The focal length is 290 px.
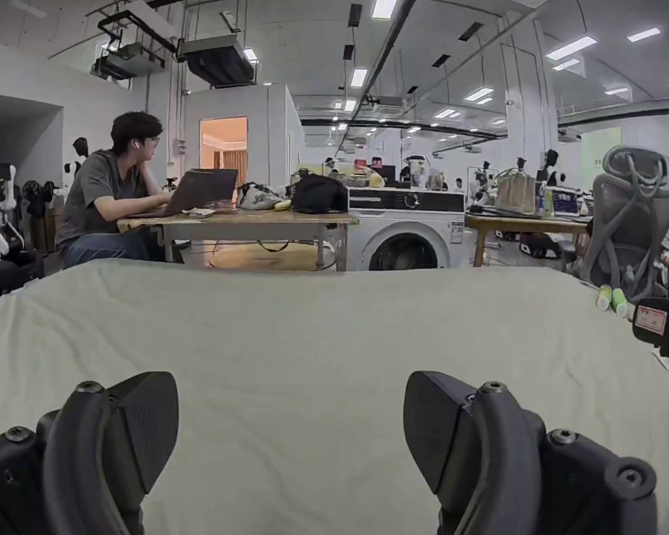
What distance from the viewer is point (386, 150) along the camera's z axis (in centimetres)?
774.8

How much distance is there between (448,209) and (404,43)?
780.7cm

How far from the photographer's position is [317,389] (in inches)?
15.70

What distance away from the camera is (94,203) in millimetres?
918

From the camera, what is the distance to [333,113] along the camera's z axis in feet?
24.28

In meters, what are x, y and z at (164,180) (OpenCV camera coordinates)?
(-3.379, -1.733, 4.896)

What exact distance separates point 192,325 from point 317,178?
881mm

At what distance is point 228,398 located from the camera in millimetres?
354

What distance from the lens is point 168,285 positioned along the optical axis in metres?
0.74

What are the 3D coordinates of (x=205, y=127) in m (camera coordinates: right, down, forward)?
(-2.854, -3.183, 5.535)

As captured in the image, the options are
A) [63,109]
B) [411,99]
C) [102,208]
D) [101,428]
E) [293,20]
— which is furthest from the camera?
[411,99]

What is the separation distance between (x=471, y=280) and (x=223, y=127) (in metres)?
6.34

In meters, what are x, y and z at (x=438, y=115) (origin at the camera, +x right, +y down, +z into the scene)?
(3.316, -4.484, 7.682)

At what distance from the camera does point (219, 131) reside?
5.71 metres

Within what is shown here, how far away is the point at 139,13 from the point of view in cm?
211.8

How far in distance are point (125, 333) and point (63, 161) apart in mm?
4709

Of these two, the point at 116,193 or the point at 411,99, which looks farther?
the point at 411,99

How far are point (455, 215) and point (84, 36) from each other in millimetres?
6806

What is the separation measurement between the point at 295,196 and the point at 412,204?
0.54 metres

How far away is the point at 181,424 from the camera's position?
291 millimetres

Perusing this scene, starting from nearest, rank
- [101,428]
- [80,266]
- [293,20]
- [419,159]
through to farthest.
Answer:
1. [101,428]
2. [80,266]
3. [419,159]
4. [293,20]

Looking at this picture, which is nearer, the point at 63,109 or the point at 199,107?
the point at 63,109

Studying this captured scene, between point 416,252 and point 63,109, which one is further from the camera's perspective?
point 63,109
